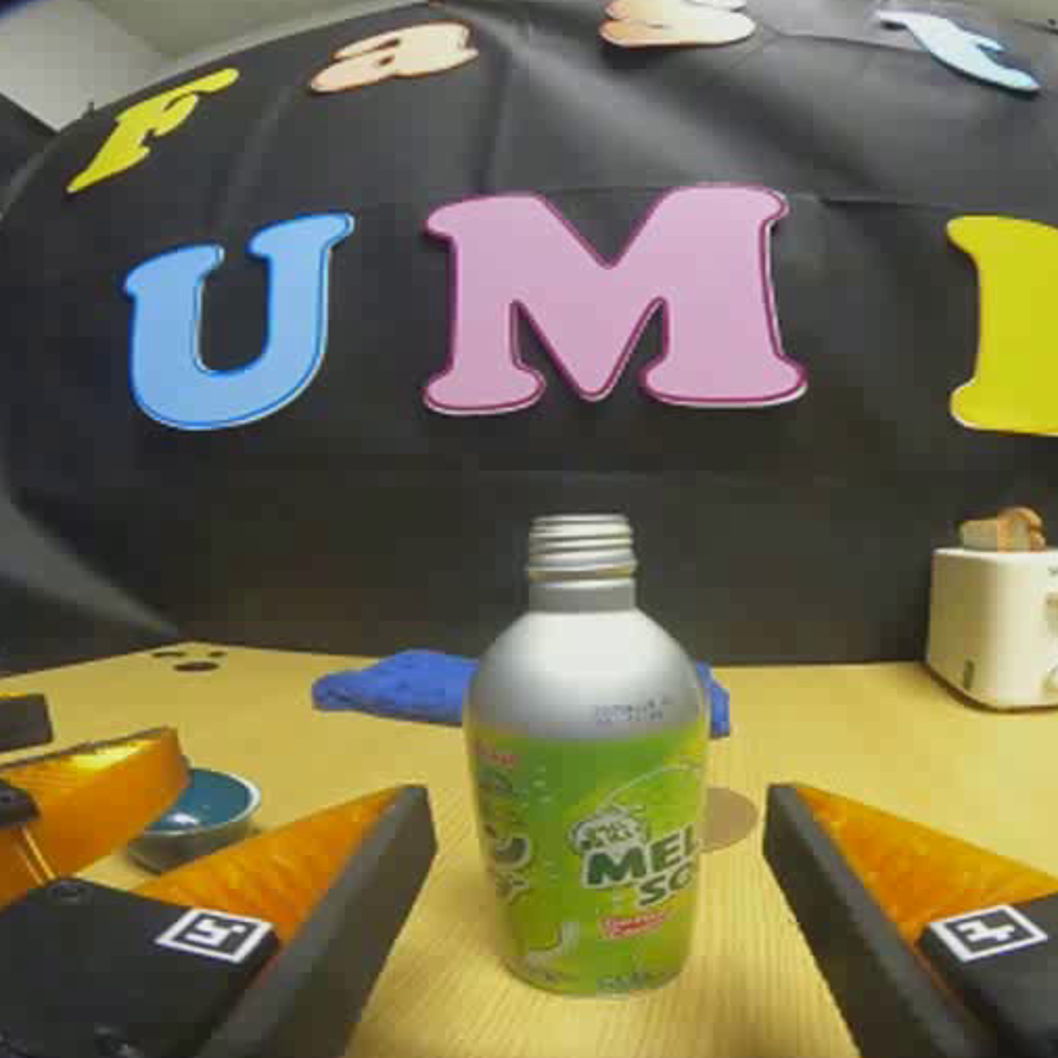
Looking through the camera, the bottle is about 6.7 inches away.
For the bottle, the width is 2.8 inches.
